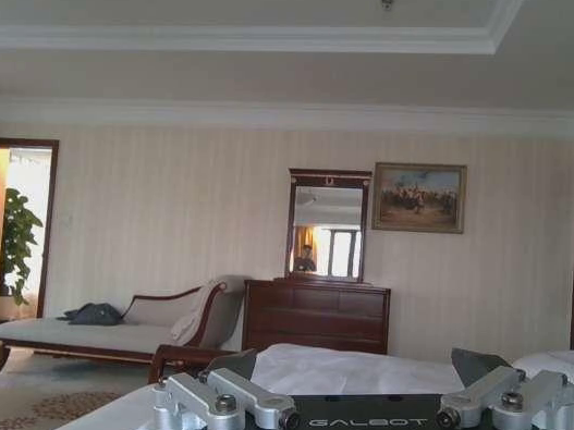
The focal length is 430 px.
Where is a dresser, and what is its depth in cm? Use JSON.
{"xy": [338, 316], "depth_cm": 322.8}
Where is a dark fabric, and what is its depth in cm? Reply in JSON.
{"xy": [101, 314], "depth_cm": 352.7}
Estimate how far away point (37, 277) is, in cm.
473.7
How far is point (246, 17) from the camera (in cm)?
269.3
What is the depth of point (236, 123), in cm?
379.8
